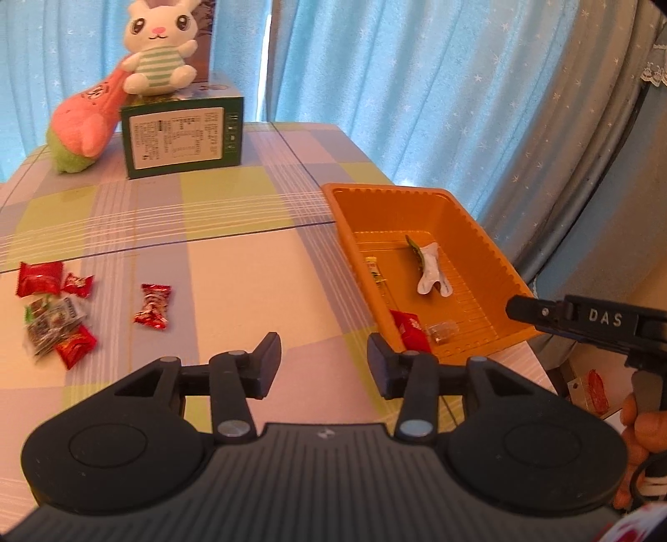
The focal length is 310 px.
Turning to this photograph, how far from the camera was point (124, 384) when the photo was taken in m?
0.070

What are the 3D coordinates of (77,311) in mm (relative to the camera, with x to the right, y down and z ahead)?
(-253, 48, 242)

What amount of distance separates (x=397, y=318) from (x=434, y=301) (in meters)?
0.089

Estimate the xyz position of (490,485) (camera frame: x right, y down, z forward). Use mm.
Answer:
(30, 40, 39)

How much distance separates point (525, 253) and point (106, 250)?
139.9 centimetres

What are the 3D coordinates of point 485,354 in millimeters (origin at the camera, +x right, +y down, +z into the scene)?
(147, 83, 251)

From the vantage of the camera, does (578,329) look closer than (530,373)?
Yes

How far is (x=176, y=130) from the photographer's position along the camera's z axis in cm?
42.1

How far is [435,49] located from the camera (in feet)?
2.080

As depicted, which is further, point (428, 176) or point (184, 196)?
point (428, 176)

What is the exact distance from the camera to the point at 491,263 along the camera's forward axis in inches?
14.70

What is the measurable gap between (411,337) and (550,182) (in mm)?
1042

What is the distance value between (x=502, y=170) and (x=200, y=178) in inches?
37.37

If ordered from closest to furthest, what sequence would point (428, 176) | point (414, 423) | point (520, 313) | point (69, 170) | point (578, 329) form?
point (414, 423), point (578, 329), point (520, 313), point (69, 170), point (428, 176)

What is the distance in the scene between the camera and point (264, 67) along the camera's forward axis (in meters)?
0.619

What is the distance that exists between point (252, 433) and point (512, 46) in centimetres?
102.3

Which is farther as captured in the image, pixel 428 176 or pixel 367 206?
pixel 428 176

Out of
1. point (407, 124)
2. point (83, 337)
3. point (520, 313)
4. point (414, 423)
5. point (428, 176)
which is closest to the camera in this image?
point (414, 423)

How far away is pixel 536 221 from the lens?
3.336 ft

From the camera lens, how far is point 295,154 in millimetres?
583

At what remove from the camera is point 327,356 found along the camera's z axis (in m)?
0.299

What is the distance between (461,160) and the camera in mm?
884

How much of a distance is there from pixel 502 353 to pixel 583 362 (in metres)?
1.188
